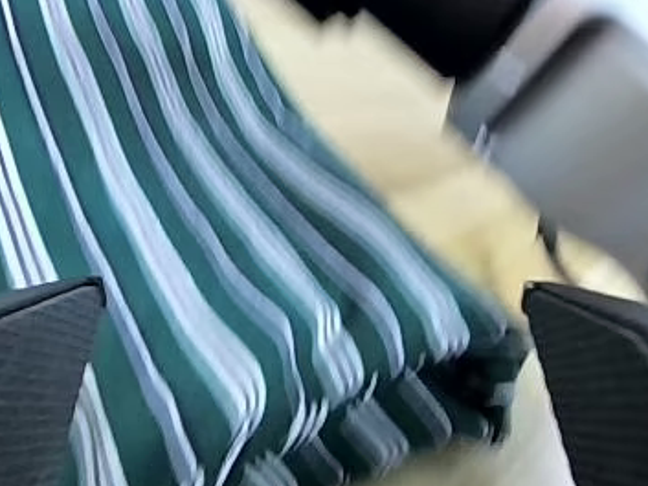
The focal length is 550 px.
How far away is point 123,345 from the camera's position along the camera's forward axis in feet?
0.502

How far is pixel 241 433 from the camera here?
150 millimetres

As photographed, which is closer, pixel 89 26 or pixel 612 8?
pixel 612 8

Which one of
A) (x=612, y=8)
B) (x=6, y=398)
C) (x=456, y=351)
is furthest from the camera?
(x=456, y=351)

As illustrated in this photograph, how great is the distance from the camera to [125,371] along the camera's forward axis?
148mm

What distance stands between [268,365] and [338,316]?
0.035m

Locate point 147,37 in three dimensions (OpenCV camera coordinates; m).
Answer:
(-0.084, -0.098, 0.259)

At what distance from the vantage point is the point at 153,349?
0.510 feet

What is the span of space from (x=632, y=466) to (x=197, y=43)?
26.2 cm

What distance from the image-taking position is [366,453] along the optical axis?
18.0 cm

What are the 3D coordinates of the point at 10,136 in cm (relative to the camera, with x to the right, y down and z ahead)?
(-10.8, -3.7, 18.5)

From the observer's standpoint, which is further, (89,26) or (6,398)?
(89,26)

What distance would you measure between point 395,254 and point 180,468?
0.115 metres

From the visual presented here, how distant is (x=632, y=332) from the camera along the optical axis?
7.2cm

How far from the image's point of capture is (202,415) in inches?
5.80

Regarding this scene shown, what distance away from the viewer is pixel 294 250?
0.208 m

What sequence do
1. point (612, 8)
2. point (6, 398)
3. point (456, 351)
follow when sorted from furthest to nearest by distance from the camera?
point (456, 351)
point (612, 8)
point (6, 398)

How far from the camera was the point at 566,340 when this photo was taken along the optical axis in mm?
87

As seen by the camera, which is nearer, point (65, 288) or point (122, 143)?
point (65, 288)

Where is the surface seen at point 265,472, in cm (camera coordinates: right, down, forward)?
(-1.7, 6.5, 15.7)

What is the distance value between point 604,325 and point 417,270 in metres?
0.139

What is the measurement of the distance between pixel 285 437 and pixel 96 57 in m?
0.176
